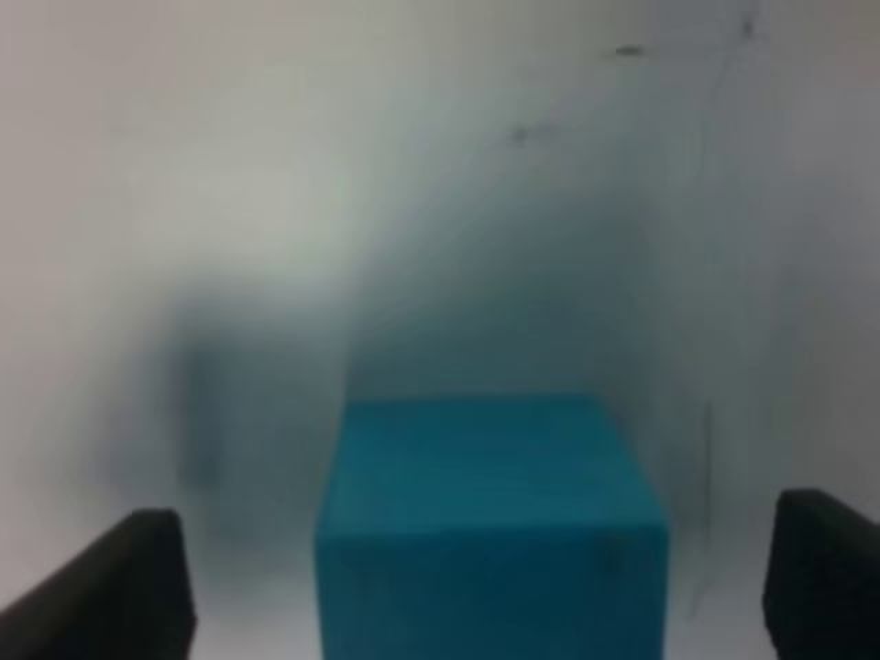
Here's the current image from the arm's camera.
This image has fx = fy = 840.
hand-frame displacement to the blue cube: Right 0.2cm; up 1.7cm; back 2.1cm
